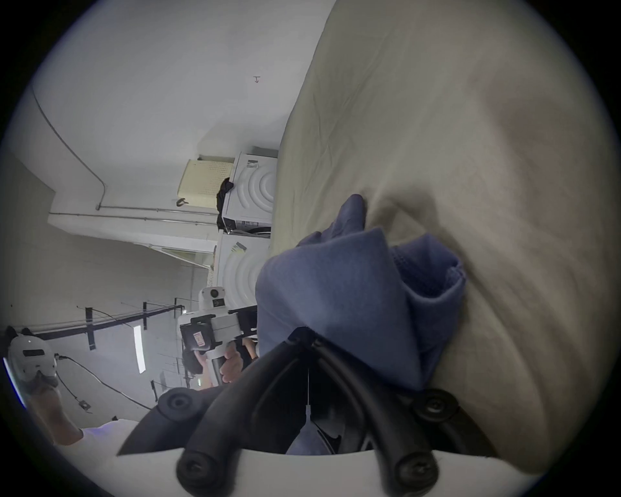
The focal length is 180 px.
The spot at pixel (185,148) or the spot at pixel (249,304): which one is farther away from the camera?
spot at pixel (185,148)
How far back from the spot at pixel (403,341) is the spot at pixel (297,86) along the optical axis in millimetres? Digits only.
729
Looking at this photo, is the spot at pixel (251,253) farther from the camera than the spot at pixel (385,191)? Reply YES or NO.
YES.
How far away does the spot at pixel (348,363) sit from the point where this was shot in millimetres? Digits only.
64
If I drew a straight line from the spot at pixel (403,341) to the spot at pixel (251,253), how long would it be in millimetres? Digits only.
1121
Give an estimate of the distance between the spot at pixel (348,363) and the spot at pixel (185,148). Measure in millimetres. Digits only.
1876
